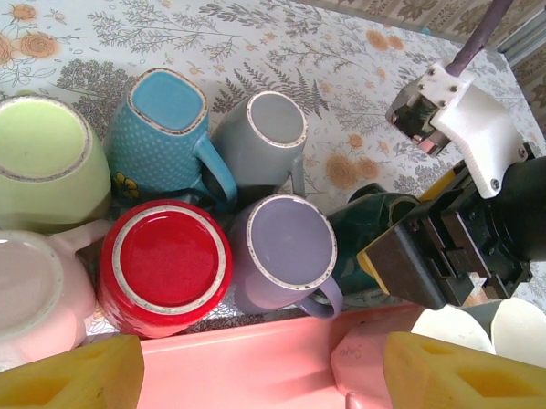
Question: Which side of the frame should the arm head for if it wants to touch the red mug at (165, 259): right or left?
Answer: Left.

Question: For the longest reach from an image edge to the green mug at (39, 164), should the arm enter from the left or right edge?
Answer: Right.

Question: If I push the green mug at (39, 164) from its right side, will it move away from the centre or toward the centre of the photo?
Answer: Away from the centre.

